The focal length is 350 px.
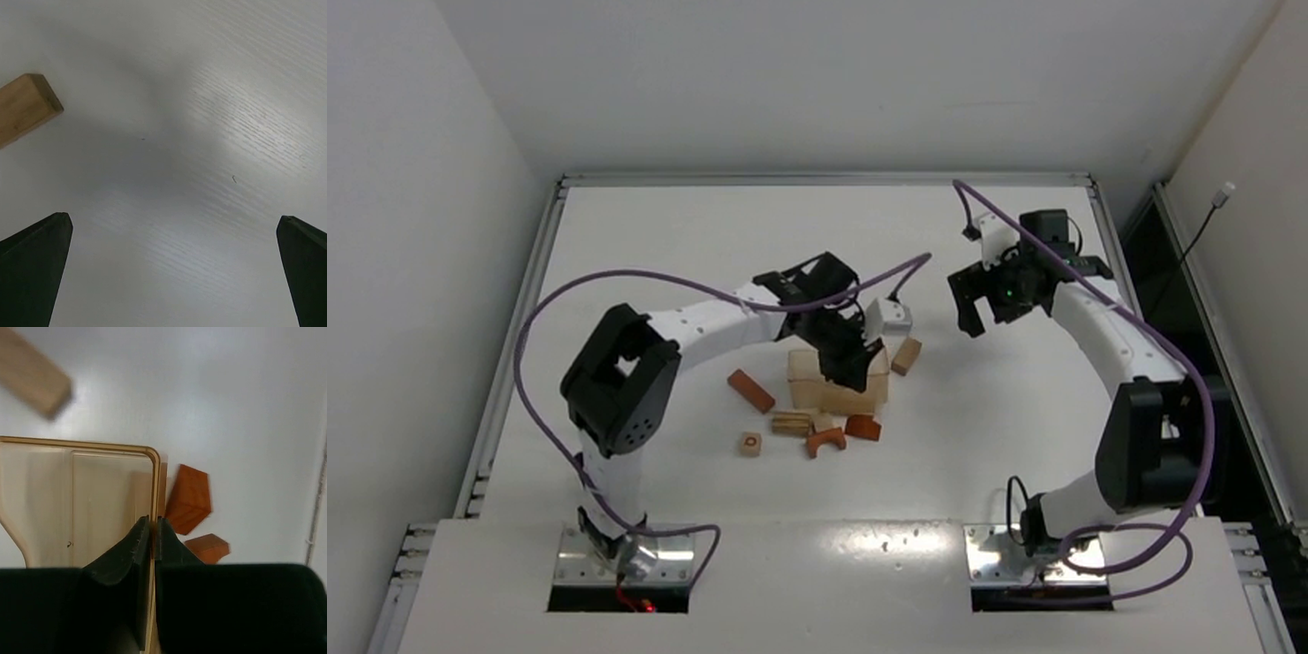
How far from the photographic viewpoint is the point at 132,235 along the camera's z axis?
0.273 metres

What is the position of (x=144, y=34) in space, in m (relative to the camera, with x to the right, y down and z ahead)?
(-0.013, -0.089, 0.241)

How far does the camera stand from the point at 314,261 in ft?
0.347

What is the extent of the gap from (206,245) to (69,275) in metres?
0.115

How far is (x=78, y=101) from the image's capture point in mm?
252

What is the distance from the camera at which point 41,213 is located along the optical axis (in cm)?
27.1

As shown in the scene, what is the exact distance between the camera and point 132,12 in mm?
238

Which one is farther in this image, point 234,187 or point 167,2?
point 234,187

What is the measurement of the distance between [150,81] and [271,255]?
16.6 centimetres

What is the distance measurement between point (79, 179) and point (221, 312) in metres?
0.161

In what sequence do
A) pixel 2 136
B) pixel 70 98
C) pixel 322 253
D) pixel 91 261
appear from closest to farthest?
pixel 322 253 < pixel 2 136 < pixel 70 98 < pixel 91 261

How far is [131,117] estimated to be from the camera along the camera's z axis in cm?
25.4

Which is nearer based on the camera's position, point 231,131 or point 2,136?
point 2,136

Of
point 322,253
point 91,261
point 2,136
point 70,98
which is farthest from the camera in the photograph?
point 91,261

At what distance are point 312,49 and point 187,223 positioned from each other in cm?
15.5

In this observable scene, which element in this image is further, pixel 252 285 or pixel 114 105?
pixel 252 285

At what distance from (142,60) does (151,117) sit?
0.132ft

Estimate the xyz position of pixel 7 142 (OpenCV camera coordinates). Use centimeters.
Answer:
(-10.3, -1.4, 23.4)

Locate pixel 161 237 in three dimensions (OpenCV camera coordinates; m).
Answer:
(-0.001, 0.058, 0.273)

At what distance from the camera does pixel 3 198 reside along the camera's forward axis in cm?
27.0

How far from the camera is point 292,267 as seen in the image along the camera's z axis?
12.7cm

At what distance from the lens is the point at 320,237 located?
0.363 feet
